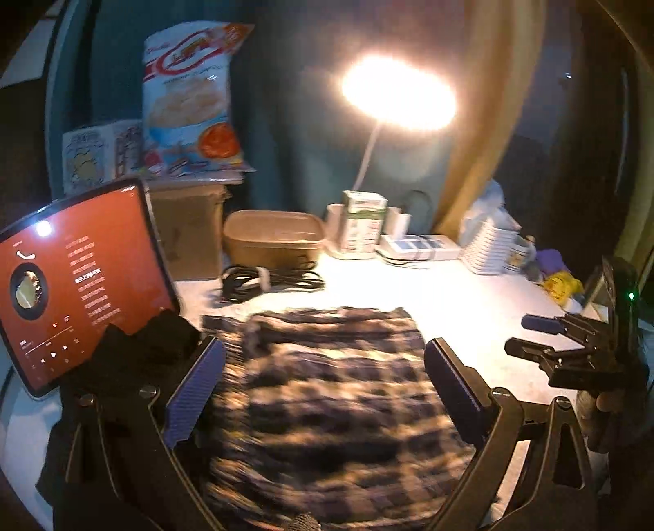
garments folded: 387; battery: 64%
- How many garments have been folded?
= 387 garments have been folded.
- Between the plaid pants seen at 339,392 and the spot at 310,326, which is further from where the shot was taken?
= spot at 310,326
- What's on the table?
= Plaid cloth, lamp, tablet, tan bin, cables, snack bag, boxes, white basket
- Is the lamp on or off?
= On
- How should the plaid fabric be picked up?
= Pinch it gently at the edges with both grippers and lift slowly so it doesn't bunch up.
- distance camera the black cloth seen at 138,351
(Unit: cm) Round it. Number only.
= 19
- What distance separates the spot at 433,440 from the camera? (Unit: cm) Round it. Number only.
= 17
- For this photo, is the spot at 307,480 or the spot at 281,151 closer to the camera?
= spot at 307,480
